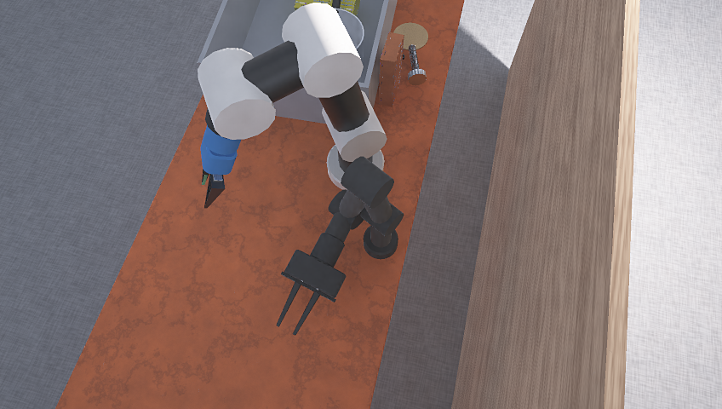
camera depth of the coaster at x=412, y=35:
1.45 m
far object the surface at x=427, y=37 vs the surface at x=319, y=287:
the surface at x=427, y=37
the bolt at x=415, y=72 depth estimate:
1.34 m
